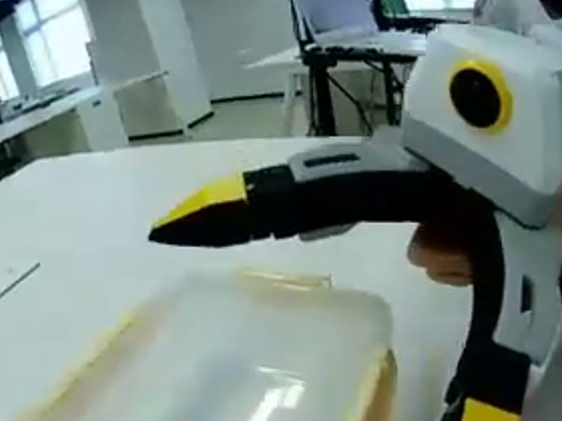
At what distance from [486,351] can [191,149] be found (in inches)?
29.45

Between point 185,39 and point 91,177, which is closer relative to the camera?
point 91,177

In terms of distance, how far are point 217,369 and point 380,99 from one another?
8.584ft

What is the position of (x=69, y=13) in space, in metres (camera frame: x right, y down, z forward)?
(-2.484, -2.648, 4.511)

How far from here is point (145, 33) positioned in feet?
11.995

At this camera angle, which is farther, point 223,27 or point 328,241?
point 223,27

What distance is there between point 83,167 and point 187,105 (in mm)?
3400

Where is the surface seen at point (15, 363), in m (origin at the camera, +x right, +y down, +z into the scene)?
(-0.231, 0.132, 0.300)

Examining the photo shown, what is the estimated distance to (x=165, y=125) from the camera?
4.005 meters

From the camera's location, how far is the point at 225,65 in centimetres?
457.7

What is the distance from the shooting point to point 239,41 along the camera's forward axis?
14.458 ft

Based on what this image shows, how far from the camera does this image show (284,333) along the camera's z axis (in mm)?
305

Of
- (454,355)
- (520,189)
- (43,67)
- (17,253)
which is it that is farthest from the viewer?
(43,67)

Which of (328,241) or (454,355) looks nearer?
(454,355)

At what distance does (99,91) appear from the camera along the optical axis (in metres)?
2.990

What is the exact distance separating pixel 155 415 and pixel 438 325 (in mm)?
211

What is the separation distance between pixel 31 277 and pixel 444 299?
45.0cm

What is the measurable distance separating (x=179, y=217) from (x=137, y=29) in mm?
4114

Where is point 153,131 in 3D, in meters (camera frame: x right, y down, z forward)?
(-1.238, -0.818, 4.067)

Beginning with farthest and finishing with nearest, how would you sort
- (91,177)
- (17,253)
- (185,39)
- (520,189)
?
1. (185,39)
2. (91,177)
3. (17,253)
4. (520,189)

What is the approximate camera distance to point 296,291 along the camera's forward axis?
9.07 inches

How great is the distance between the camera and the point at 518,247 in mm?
147

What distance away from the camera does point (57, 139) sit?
9.099ft
